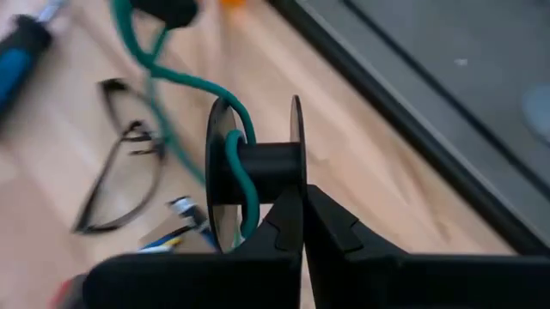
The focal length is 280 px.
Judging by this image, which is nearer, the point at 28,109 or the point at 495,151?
the point at 28,109

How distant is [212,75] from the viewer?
0.992ft

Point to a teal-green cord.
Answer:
(163, 73)

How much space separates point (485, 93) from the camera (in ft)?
4.855

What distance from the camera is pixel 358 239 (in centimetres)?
6.4

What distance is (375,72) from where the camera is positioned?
326 millimetres

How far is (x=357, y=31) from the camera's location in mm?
1473

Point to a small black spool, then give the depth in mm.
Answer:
(257, 163), 117 mm

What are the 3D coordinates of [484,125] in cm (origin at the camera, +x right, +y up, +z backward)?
(106.4, 13.2, -139.4)

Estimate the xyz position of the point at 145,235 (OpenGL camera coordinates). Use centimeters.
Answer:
(-10.8, -7.1, -23.4)

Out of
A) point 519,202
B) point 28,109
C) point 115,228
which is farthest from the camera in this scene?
point 519,202

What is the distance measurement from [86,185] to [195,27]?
0.206 meters

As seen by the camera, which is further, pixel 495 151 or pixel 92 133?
pixel 495 151

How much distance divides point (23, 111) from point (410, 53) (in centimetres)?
163.8

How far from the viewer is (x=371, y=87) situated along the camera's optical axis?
0.317 metres

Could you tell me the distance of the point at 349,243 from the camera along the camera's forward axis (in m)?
0.062

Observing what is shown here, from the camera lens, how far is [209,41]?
0.318 metres

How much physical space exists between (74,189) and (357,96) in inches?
11.79

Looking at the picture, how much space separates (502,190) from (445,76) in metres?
0.626
